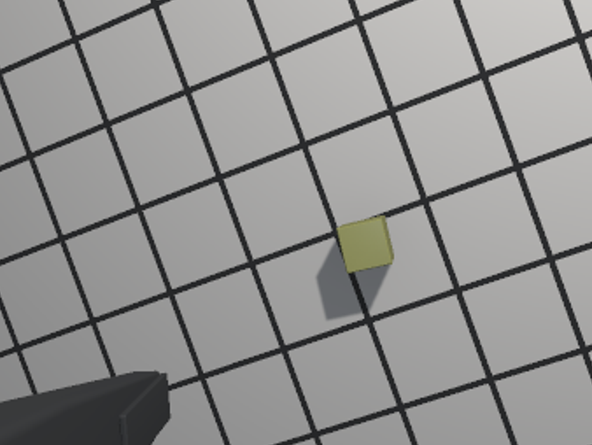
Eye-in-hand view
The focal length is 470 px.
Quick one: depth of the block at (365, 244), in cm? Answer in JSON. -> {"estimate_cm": 21}
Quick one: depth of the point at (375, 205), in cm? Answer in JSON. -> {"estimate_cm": 23}
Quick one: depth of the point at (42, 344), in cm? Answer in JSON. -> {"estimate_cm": 28}
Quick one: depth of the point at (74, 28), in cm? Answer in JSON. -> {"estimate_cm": 26}
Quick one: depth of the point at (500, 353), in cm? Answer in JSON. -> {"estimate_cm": 22}
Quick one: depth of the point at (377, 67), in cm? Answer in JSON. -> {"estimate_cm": 22}
